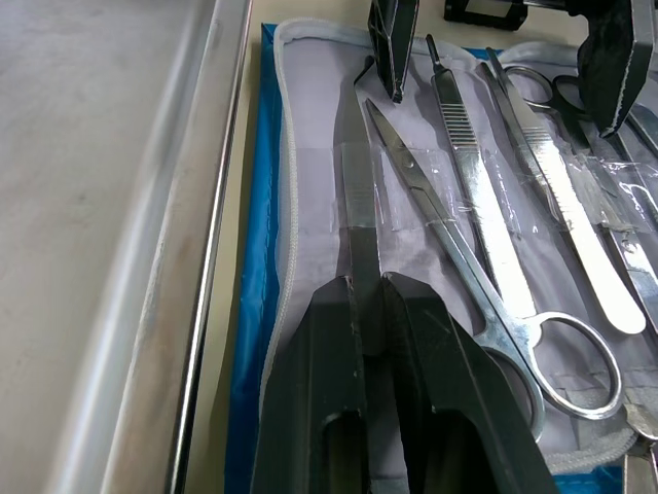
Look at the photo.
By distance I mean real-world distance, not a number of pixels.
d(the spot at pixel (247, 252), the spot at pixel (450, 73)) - 111mm
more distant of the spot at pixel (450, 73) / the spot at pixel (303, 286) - the spot at pixel (450, 73)
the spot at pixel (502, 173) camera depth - 135mm
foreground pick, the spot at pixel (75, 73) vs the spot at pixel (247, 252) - the spot at pixel (247, 252)
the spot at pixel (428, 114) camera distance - 148mm
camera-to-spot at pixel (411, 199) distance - 122mm
